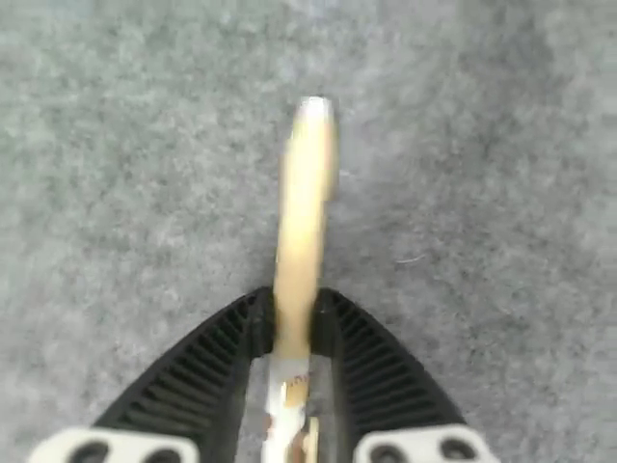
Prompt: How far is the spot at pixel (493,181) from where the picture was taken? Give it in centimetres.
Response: The spot at pixel (493,181) has a depth from the camera of 12.4cm.

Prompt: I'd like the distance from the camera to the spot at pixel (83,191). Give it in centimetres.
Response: The range from the camera to the spot at pixel (83,191) is 11.3cm.

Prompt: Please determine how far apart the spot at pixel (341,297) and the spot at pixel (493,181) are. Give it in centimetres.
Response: The spot at pixel (493,181) lies at a distance from the spot at pixel (341,297) of about 5.4cm.

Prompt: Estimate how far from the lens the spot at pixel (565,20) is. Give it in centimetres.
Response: The distance between the lens and the spot at pixel (565,20) is 12.1cm.

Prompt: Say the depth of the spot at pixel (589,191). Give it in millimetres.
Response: Measured from the camera, the spot at pixel (589,191) is 127mm away.

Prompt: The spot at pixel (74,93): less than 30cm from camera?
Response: yes

